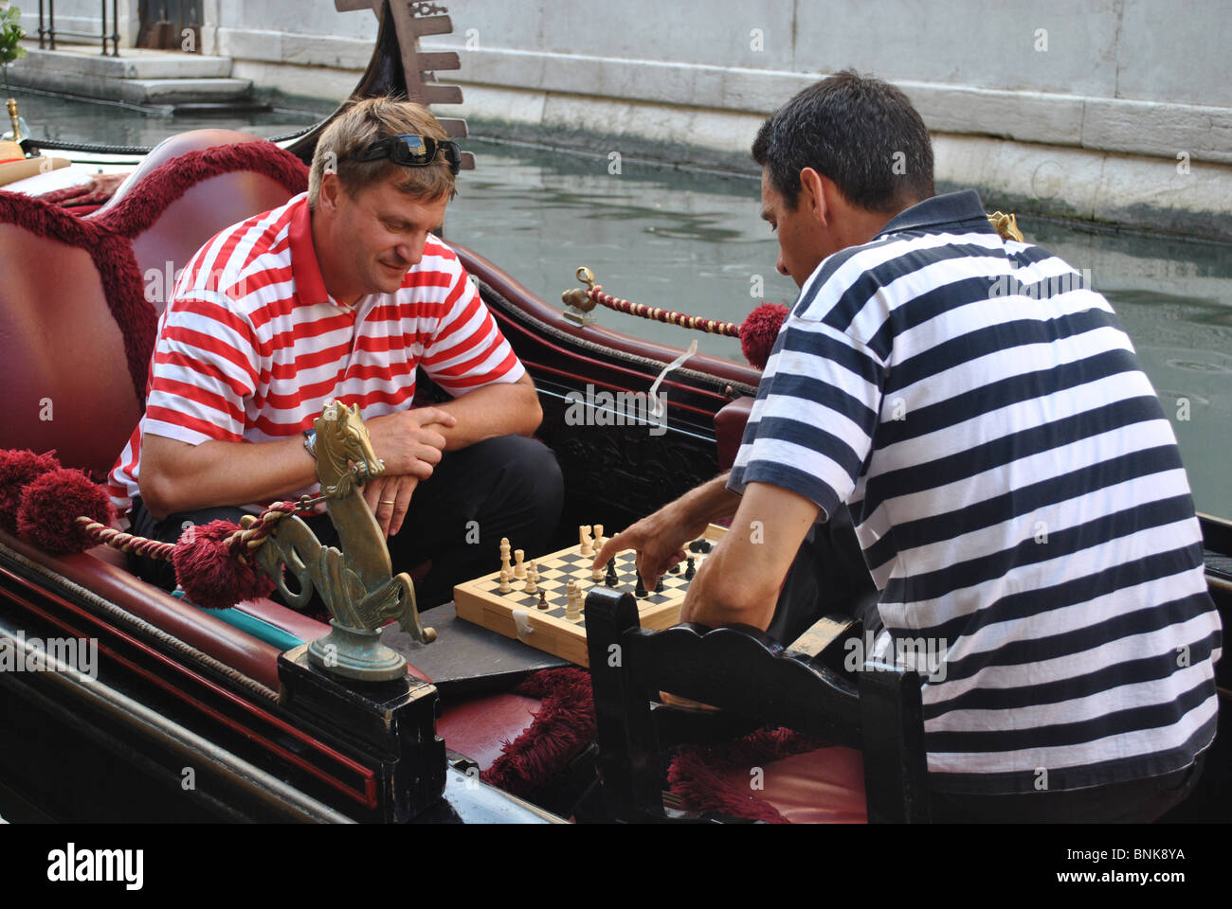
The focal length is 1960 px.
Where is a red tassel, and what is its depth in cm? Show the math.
Position in the image: (217, 567)
Edges: (180, 537), (257, 597)
Span in pixels = sqrt((257 - 180)**2 + (597 - 537)**2) = 98 px
Real span ~ 9.8 cm
Distance from the camera = focal length * real span / span in pixels = 1960 * 9.8 / 98 = 196.0 cm
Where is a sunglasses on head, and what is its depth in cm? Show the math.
Position in the image: (413, 151)
Edges: (352, 155), (461, 152)
Span in pixels = sqrt((461 - 352)**2 + (155 - 152)**2) = 109 px
Real span ~ 13.5 cm
Distance from the camera = focal length * real span / span in pixels = 1960 * 13.5 / 109 = 242.8 cm
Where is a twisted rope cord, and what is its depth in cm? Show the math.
Position in the image: (229, 543)
Edges: (91, 537), (323, 500)
Span in pixels = sqrt((323 - 91)**2 + (537 - 500)**2) = 235 px
Real span ~ 24.4 cm
Distance from the camera = focal length * real span / span in pixels = 1960 * 24.4 / 235 = 203.5 cm
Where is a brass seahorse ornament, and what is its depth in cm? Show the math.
Position in the image: (348, 564)
Edges: (325, 406), (362, 680)
Span in pixels = sqrt((362 - 325)**2 + (680 - 406)**2) = 276 px
Real span ~ 25.7 cm
Distance from the camera = focal length * real span / span in pixels = 1960 * 25.7 / 276 = 182.5 cm
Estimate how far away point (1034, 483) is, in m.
1.744
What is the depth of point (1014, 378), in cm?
175.0
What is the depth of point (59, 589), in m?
2.172
